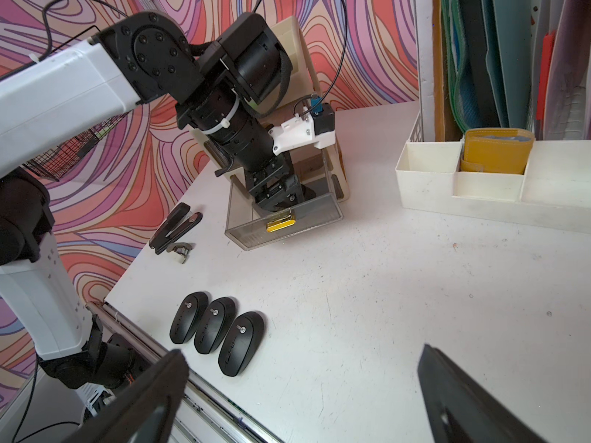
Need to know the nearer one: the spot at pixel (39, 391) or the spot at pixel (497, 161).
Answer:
Pretty sure it's the spot at pixel (497, 161).
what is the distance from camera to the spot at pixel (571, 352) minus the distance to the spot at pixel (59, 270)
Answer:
Close to -11.4 centimetres.
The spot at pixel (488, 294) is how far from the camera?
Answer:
About 33.1 centimetres from the camera.
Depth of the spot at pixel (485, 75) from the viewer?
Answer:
The spot at pixel (485, 75) sits about 31.2 centimetres away.
